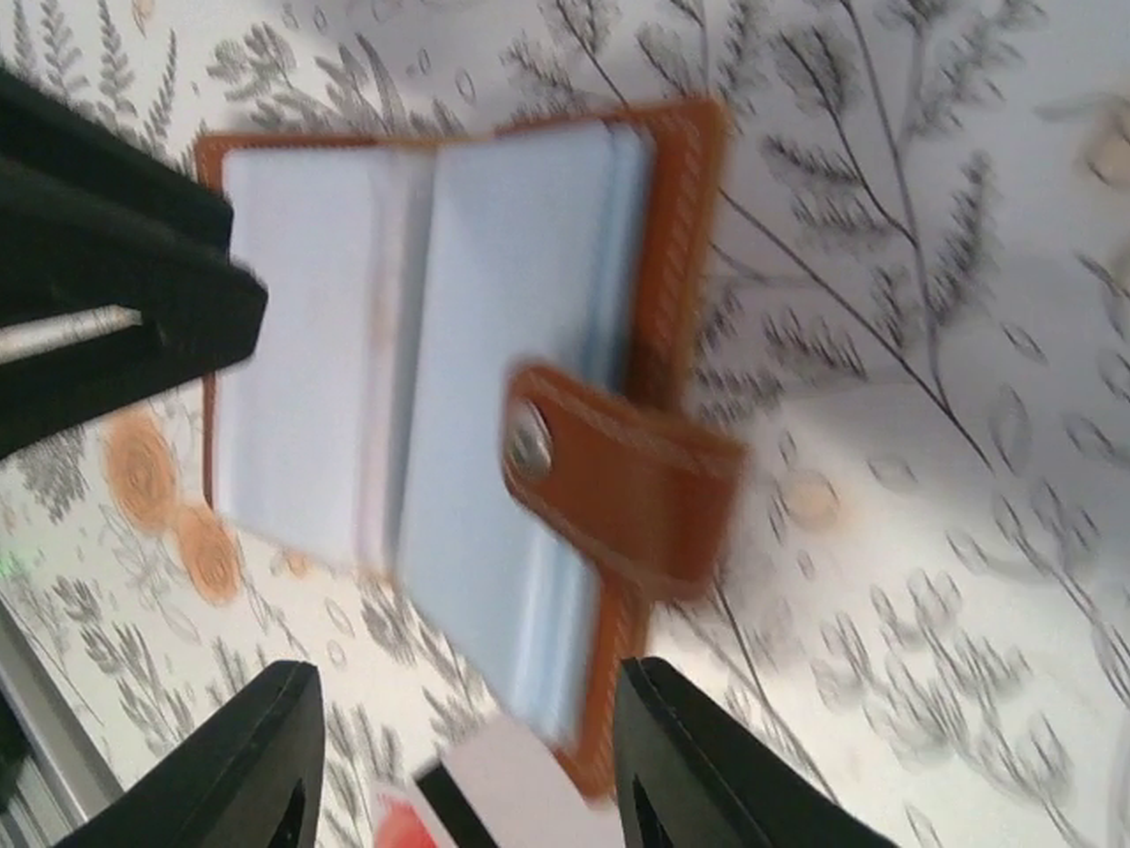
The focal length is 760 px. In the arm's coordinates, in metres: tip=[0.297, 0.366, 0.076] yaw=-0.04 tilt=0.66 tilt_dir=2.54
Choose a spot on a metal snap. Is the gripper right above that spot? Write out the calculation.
Metal snap: at (528, 440)
Where the gripper would land: (571, 635)
Offset right in the image ≈ -0.002 m
Offset up in the image ≈ 0.031 m
Image right, in the arm's axes = (cos(yaw), sin(yaw)) = (cos(-0.04), sin(-0.04)) = (0.999, -0.040)
Image up, in the arm's axes = (-sin(yaw), cos(yaw)) = (0.040, 0.999)
Move = offset right * image right + offset up * image up = -0.002 * (0.999, -0.040) + 0.031 * (0.040, 0.999) = (-0.001, 0.031) m
New position = tip + move = (0.297, 0.366) + (-0.001, 0.031) = (0.296, 0.397) m
Length of the move = sqrt((-0.001)^2 + 0.031^2) = 0.031 m
Lined up (within 0.02 m)? 0.031 >= 0.02, so no
